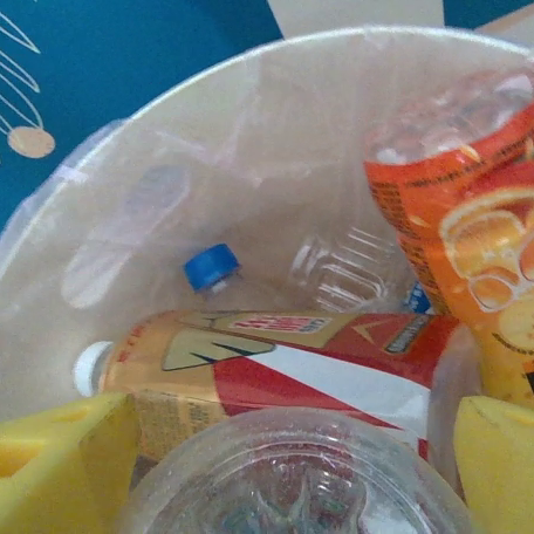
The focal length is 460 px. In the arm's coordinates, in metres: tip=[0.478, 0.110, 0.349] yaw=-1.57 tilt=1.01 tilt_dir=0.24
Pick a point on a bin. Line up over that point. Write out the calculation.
Bin: at (244, 156)
Where the gripper would land: (335, 435)
Error right in the picture ≈ -0.054 m
Error up in the picture ≈ 0.140 m
Picture right, in the arm's axes = (cos(yaw), sin(yaw)) = (cos(-1.57), sin(-1.57)) = (0.001, -1.000)
Picture up, in the arm's axes = (-sin(yaw), cos(yaw)) = (1.000, 0.001)
Move = error right * picture right + error up * picture up = -0.054 * (0.001, -1.000) + 0.140 * (1.000, 0.001) = (0.140, 0.054) m
Goal = tip + move = (0.478, 0.110) + (0.140, 0.054) = (0.618, 0.164) m
Length of the move = sqrt(0.140^2 + 0.054^2) = 0.150 m
Lined up before the move (within 0.02 m)? 0.150 >= 0.02, so no
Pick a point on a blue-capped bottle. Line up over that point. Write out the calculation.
Blue-capped bottle: at (213, 271)
Where the gripper would land: (335, 435)
Error right in the picture ≈ -0.087 m
Error up in the picture ≈ 0.097 m
Picture right, in the arm's axes = (cos(yaw), sin(yaw)) = (cos(-1.57), sin(-1.57)) = (0.001, -1.000)
Picture up, in the arm's axes = (-sin(yaw), cos(yaw)) = (1.000, 0.001)
Move = error right * picture right + error up * picture up = -0.087 * (0.001, -1.000) + 0.097 * (1.000, 0.001) = (0.097, 0.087) m
Goal = tip + move = (0.478, 0.110) + (0.097, 0.087) = (0.575, 0.197) m
Length of the move = sqrt(0.097^2 + 0.087^2) = 0.130 m
Lined up before the move (within 0.02 m)? 0.130 >= 0.02, so no
